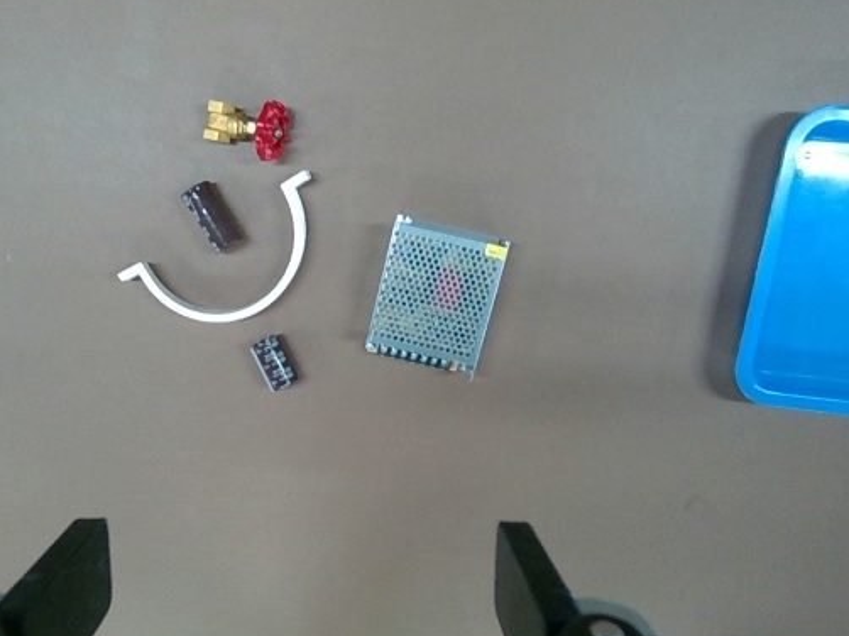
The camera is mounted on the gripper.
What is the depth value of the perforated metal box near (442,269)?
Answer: 57.2 centimeters
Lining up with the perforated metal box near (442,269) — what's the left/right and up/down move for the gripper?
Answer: right 9.6 centimeters; up 6.1 centimeters
